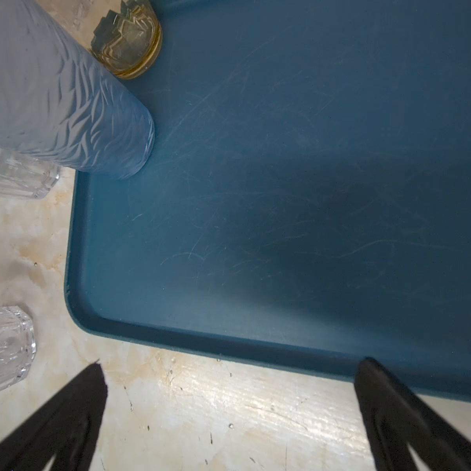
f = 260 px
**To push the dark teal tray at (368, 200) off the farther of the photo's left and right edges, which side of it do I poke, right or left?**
right

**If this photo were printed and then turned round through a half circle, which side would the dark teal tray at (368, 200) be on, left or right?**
left

